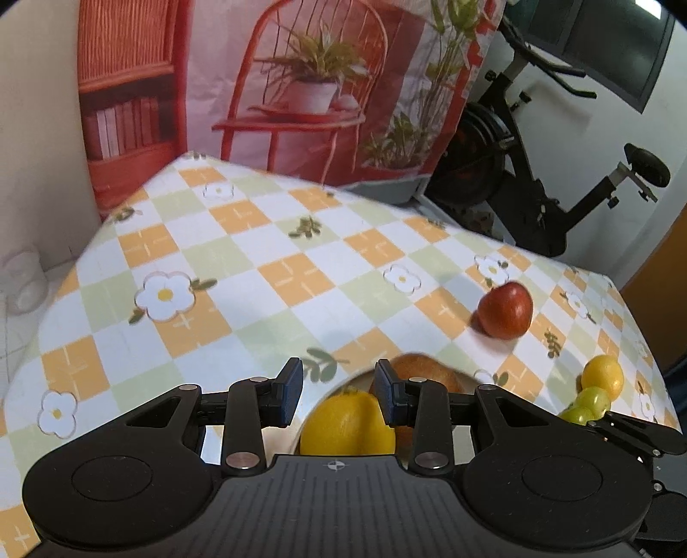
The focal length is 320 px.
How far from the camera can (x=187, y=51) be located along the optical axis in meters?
0.42

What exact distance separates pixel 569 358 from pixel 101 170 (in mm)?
836

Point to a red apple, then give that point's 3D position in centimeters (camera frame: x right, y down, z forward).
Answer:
[507,311], at (16.6, 2.1, 27.9)

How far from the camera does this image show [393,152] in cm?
102.5

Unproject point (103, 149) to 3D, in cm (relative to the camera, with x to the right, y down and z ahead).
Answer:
(-44.1, -26.7, 44.5)

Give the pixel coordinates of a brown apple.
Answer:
[423,369]

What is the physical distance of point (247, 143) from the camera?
68.1 centimetres

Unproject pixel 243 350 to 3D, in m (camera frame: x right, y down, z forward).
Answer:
(-0.071, 0.047, 0.237)

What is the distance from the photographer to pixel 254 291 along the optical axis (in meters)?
0.28

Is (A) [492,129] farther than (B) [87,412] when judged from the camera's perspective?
Yes

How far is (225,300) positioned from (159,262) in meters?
0.08

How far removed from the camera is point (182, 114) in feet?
1.68

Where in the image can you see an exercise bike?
(537, 193)

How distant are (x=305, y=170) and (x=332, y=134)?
0.422ft

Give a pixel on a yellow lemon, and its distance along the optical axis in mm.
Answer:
(348, 421), 158 mm

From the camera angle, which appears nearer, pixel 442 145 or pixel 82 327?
pixel 82 327

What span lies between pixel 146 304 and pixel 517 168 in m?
1.31

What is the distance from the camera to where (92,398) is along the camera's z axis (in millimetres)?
173

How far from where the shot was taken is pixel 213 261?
11.44 inches

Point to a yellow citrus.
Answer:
(603, 378)

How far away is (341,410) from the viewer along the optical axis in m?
0.16
